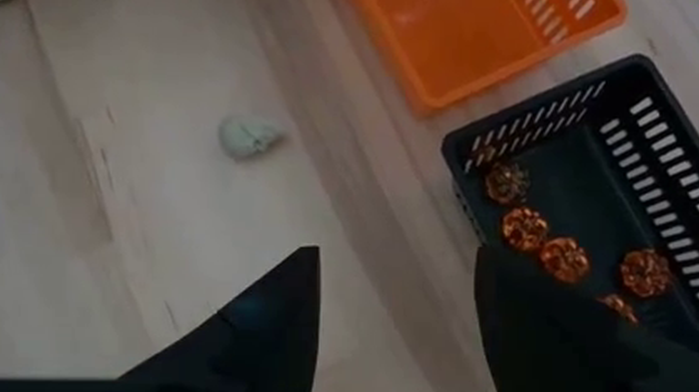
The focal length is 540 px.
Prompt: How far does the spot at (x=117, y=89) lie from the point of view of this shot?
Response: 11.7 inches

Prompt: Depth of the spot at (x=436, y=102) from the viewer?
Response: 9.6 inches

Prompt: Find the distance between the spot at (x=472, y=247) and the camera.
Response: 11.3 inches

